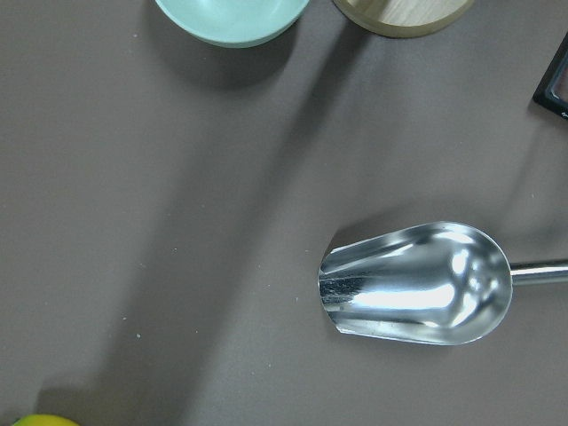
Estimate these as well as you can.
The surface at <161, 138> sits 358 millimeters from the camera.
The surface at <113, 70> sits 357 millimeters from the camera.
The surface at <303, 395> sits 362 millimeters from the camera.
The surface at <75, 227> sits 359 millimeters from the camera.
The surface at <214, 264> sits 360 millimeters from the camera.
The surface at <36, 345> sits 362 millimeters from the camera.
